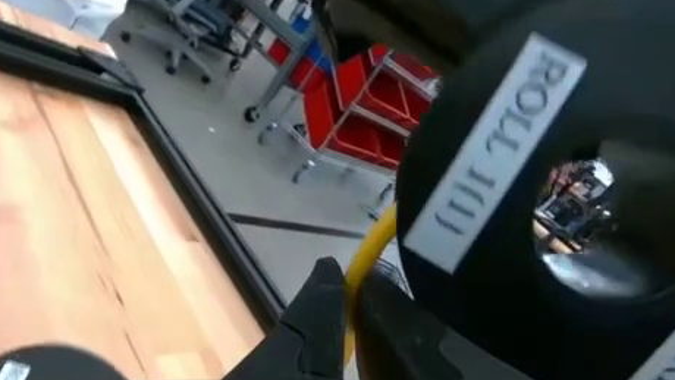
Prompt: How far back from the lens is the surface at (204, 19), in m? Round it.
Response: 3.42 m

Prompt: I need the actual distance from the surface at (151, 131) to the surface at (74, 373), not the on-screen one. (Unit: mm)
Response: 323 mm

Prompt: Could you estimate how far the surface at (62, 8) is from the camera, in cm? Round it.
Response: 127 cm

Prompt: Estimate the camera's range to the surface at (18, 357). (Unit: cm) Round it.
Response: 18 cm

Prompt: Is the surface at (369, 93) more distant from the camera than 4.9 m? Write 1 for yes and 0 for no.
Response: 0

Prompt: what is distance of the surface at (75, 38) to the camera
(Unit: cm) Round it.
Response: 54 cm

